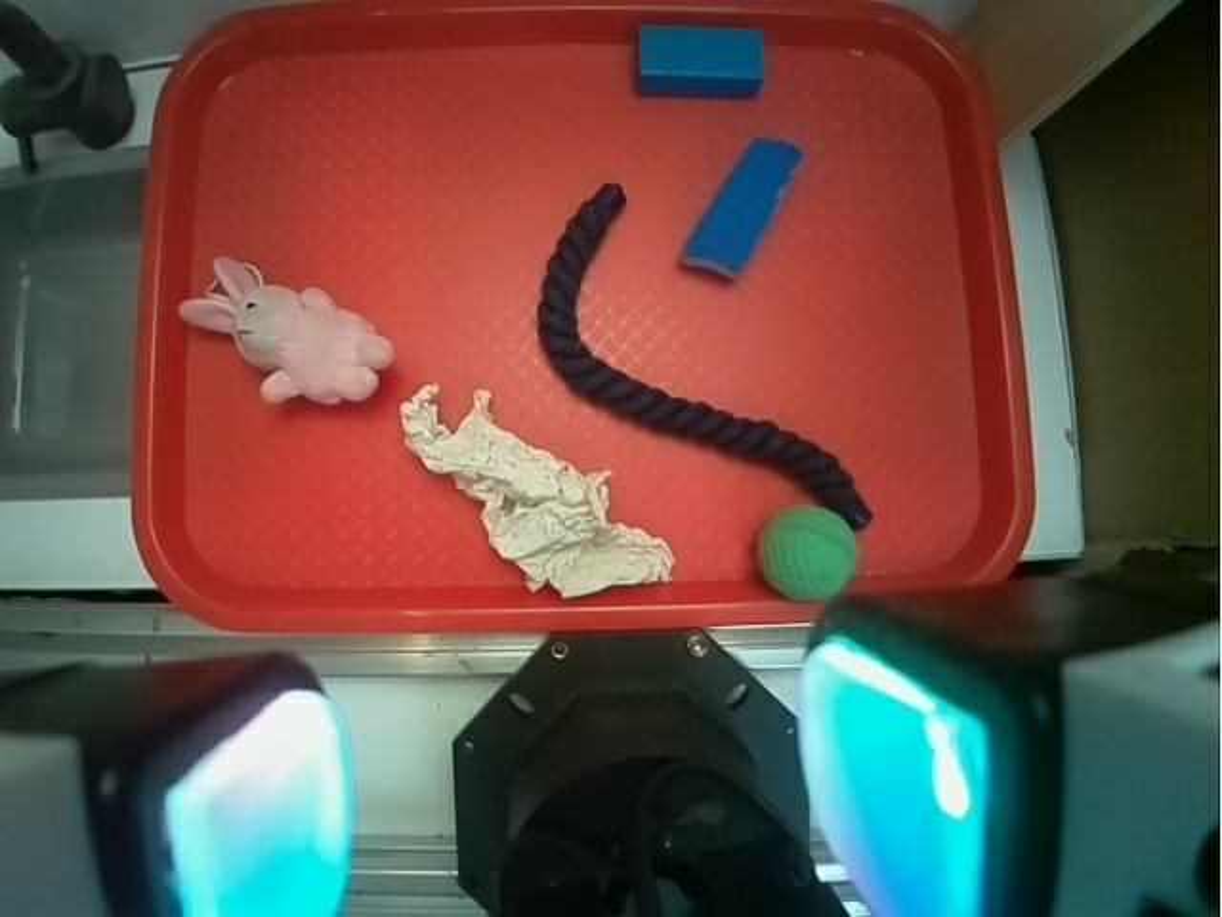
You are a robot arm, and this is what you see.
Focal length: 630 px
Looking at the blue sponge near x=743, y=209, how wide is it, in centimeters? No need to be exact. 3
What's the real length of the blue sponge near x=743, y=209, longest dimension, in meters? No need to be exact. 0.07
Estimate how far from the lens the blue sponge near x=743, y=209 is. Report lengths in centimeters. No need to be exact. 28
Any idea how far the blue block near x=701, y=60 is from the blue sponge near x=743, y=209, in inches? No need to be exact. 3
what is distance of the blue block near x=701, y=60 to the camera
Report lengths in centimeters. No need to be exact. 29
